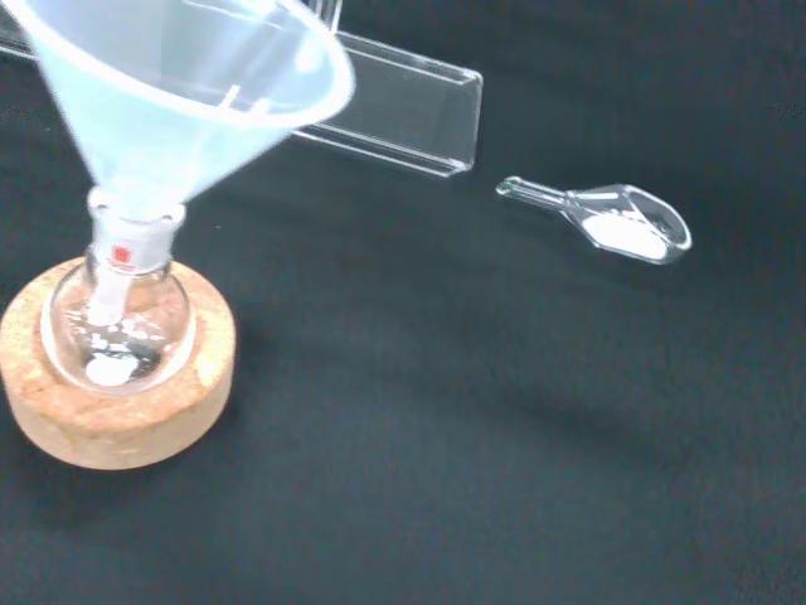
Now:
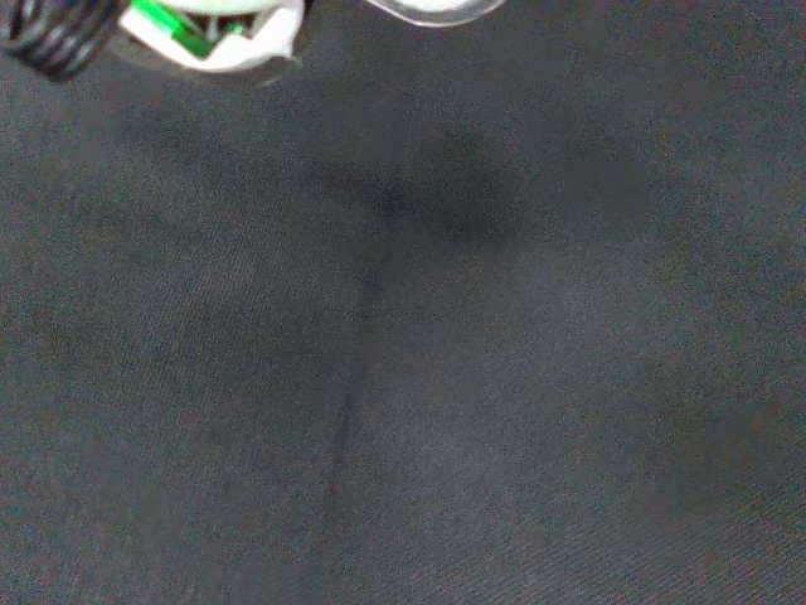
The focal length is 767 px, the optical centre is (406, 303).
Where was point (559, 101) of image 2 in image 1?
[713, 242]
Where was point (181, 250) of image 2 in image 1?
[597, 298]
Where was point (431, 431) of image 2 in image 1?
[697, 364]
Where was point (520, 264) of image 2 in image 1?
[713, 307]
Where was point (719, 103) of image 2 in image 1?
[777, 243]
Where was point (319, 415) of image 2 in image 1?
[659, 356]
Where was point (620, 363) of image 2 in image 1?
[757, 345]
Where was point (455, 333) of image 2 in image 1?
[696, 331]
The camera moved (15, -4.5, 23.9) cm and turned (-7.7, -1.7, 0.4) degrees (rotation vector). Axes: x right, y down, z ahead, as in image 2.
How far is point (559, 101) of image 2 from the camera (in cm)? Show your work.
Match in image 1: (713, 242)
Lens distortion: small
Without the rotation = (713, 242) rotated by (7.7, 1.7, -0.4) degrees = (746, 133)
Disparity in x = 746 - 559 = 187 px
Pixels from centre = 746 - 406 = 340 px
Depth = (focal length × move right - pixels from centre × move ahead) / disparity = (767 × 15 - 340 × 23.9) / 187 = (11505 - 8126) / 187 = 3379 / 187 = 18.1 cm
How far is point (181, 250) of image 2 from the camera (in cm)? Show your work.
Match in image 1: (597, 298)
Lens distortion: small
Without the rotation = (597, 298) rotated by (7.7, 1.7, -0.4) degrees = (623, 192)
Disparity in x = 623 - 181 = 442 px
Pixels from centre = 623 - 406 = 217 px
Depth = (focal length × move right - pixels from centre × move ahead) / disparity = (767 × 15 - 217 × 23.9) / 442 = (11505 - 5186.3) / 442 = 6318.7 / 442 = 14.3 cm
